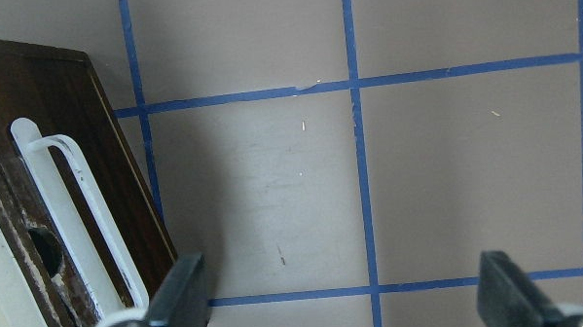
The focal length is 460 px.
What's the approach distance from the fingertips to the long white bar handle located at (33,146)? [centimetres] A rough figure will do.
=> 18cm forward.
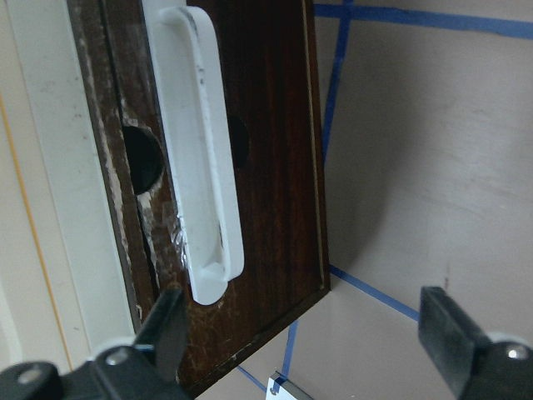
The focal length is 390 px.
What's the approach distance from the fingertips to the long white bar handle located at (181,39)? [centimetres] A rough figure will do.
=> 8cm forward.
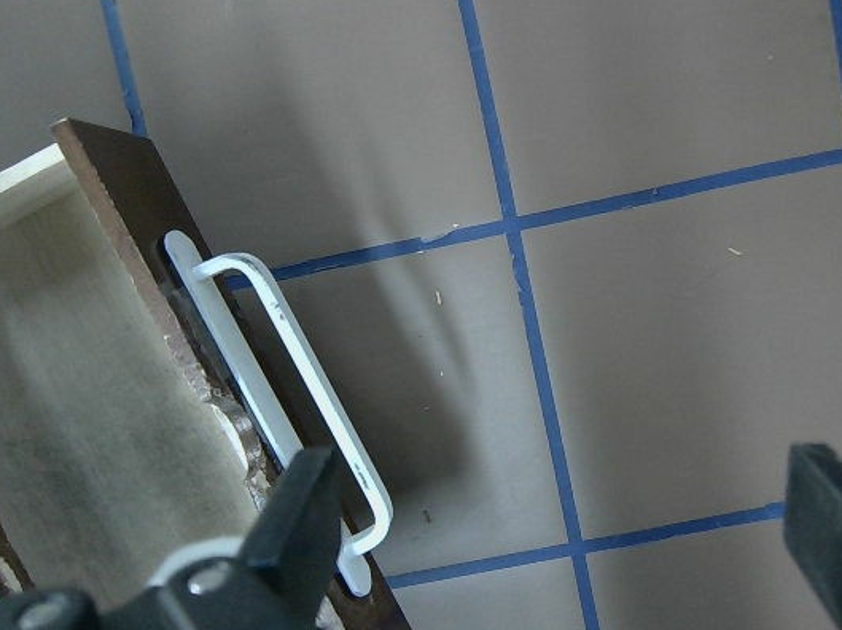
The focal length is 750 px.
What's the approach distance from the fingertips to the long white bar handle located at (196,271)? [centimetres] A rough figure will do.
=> 20cm forward.
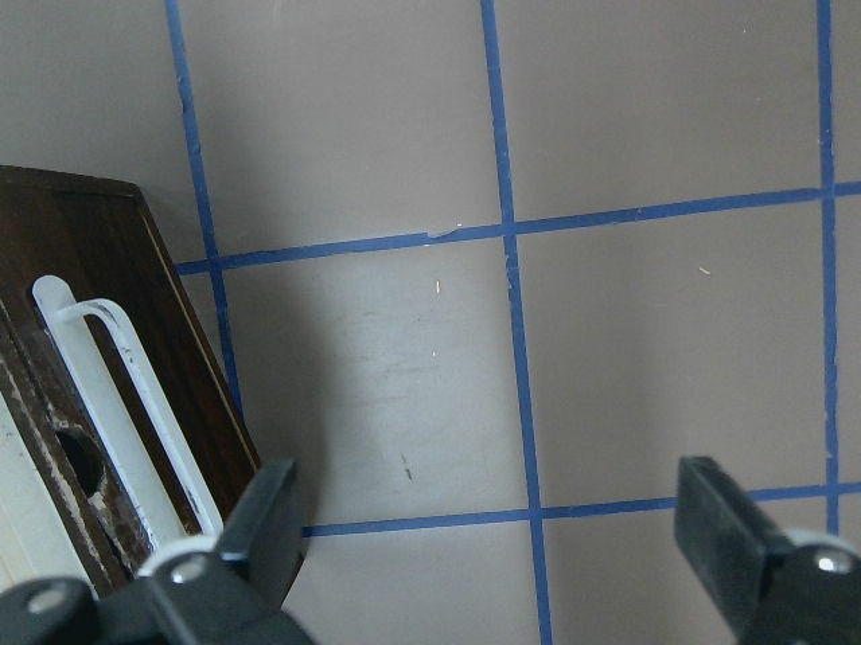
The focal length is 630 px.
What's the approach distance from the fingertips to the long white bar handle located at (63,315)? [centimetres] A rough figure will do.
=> 18cm forward.
